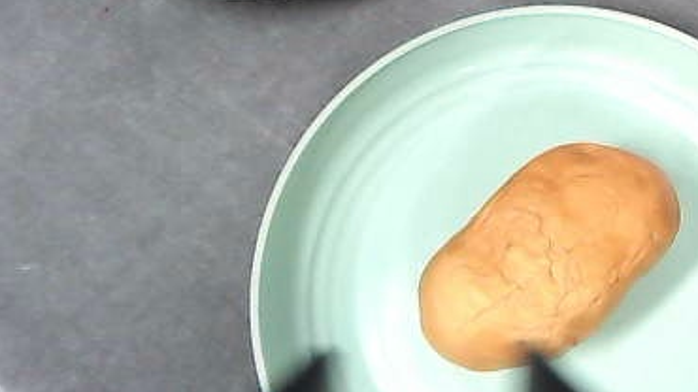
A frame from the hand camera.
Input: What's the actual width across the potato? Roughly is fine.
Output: Around 5 centimetres.
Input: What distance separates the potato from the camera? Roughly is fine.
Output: Around 25 centimetres.
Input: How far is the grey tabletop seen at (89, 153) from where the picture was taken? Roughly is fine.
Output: Around 37 centimetres.
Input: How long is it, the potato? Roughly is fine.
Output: Around 9 centimetres.
